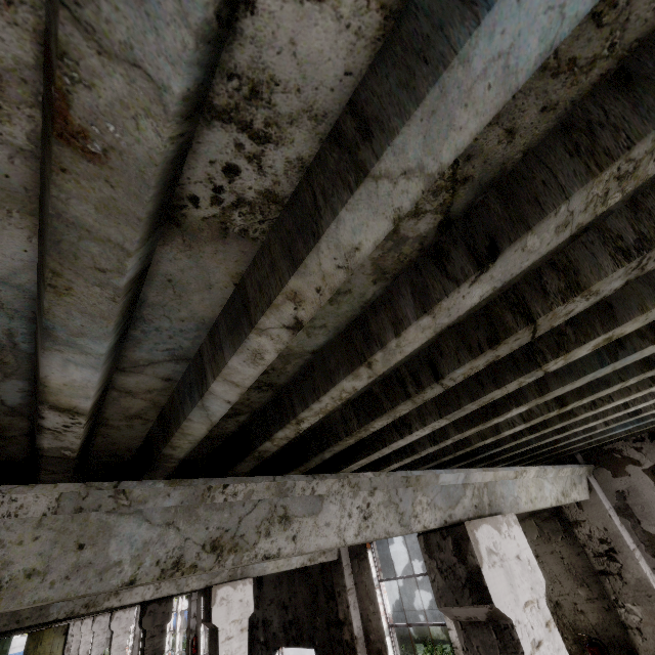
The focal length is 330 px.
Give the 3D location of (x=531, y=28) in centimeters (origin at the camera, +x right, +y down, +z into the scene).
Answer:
(34, -50, 55)

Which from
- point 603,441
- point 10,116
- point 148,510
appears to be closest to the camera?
point 10,116

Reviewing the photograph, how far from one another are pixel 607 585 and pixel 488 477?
2889 mm

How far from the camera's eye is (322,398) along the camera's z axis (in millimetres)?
1593

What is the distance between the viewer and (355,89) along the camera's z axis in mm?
714

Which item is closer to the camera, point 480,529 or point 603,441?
point 480,529

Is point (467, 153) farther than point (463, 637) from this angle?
No

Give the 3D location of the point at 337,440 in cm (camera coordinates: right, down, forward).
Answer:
(7, 76, 221)

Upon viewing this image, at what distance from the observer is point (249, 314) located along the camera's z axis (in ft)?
3.51

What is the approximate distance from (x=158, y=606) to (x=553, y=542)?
11402 millimetres

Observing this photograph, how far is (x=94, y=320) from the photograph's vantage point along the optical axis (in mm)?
901

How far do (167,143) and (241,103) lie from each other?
0.66 ft

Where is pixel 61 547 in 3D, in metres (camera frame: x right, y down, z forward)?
(-1.12, 0.92, 1.38)

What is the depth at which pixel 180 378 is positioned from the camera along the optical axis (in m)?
1.52

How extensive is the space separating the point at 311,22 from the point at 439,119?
0.30 metres

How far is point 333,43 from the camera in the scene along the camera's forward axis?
645 millimetres

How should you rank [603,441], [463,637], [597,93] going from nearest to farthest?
[597,93]
[463,637]
[603,441]

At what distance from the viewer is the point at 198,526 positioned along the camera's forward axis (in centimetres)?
169

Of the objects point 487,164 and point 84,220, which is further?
point 487,164

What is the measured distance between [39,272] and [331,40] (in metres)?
0.91

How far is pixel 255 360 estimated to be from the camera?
3.97ft

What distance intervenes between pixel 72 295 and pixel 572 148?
1.33 m

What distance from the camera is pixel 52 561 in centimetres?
135
